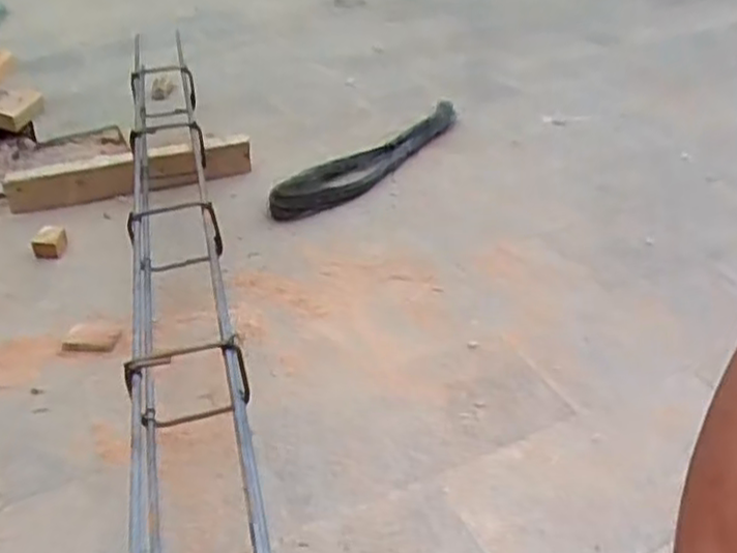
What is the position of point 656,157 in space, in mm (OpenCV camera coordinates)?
(449, -185, 1154)

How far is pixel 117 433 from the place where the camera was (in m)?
0.737

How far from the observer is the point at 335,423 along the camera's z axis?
2.429 feet

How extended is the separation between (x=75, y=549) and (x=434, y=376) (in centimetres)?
37.8

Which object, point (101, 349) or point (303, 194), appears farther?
point (303, 194)

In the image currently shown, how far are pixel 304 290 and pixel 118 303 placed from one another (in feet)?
0.754

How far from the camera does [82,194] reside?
1.113 metres

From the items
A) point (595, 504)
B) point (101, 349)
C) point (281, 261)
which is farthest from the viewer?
point (281, 261)

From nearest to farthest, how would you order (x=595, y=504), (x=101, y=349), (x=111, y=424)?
(x=595, y=504), (x=111, y=424), (x=101, y=349)

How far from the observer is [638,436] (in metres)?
0.695

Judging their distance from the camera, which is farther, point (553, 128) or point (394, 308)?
point (553, 128)

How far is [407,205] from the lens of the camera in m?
1.070

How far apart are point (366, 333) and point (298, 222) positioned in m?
0.270

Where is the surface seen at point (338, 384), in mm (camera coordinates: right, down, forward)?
(-31, 115, 784)

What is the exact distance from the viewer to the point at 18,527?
2.155 feet

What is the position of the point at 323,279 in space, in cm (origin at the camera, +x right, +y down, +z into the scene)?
(-5.7, 0.3, 94.2)

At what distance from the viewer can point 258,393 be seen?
757 mm

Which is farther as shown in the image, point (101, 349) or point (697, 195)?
point (697, 195)

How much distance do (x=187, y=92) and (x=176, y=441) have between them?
0.743m

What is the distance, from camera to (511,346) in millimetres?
806

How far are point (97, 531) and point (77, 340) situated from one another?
27.1 cm

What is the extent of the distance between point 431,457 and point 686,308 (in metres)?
0.371

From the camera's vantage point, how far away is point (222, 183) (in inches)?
45.49
